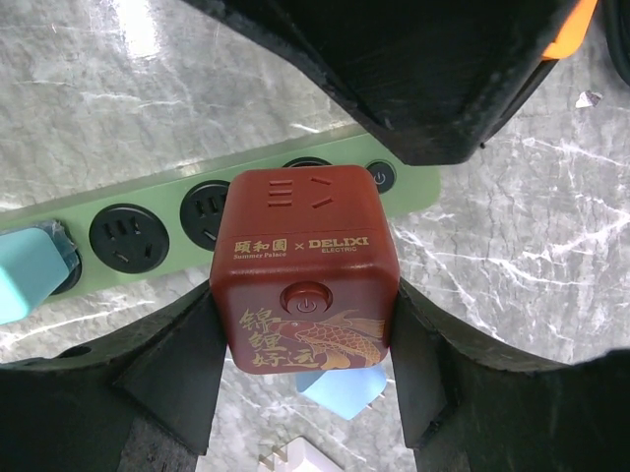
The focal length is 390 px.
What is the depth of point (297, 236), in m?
0.117
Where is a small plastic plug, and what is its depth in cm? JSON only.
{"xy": [25, 270], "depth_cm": 14.8}
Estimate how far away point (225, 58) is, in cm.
18.8
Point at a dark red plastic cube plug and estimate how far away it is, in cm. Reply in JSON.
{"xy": [305, 270], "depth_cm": 11.0}
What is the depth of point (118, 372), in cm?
6.8
